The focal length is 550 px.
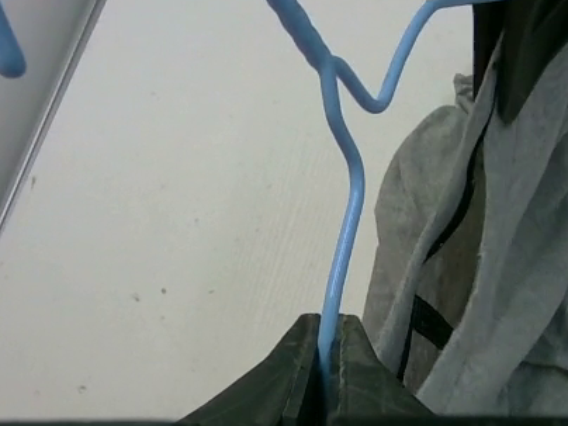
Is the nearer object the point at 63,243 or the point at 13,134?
the point at 63,243

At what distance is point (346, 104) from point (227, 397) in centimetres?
44.3

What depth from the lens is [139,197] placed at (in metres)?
0.544

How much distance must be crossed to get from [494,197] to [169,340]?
330 mm

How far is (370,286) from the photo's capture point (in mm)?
423

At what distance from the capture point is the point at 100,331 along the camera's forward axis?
1.626 ft

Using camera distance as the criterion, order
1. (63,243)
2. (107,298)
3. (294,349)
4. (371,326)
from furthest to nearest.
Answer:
1. (63,243)
2. (107,298)
3. (371,326)
4. (294,349)

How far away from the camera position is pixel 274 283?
457mm

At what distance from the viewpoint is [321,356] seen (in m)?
0.116

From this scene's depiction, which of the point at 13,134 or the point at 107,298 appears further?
the point at 13,134

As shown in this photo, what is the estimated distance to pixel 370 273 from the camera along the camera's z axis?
1.417 feet

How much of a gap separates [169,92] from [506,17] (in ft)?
1.440

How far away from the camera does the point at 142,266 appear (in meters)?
0.509

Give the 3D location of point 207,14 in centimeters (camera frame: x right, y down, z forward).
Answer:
(-8.0, -20.9, 61.9)

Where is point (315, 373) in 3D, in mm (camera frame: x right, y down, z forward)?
(6, 33, 109)

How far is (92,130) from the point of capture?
604 mm

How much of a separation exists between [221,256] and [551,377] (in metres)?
0.282

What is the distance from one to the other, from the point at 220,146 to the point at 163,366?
20.8 cm

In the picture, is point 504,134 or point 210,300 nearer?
point 504,134

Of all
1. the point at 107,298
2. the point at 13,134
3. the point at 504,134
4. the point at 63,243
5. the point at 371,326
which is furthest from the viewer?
the point at 13,134

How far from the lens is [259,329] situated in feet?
1.458

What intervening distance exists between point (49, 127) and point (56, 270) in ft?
0.566

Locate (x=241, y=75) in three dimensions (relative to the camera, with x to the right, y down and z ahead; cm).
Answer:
(-4.1, -13.5, 56.6)
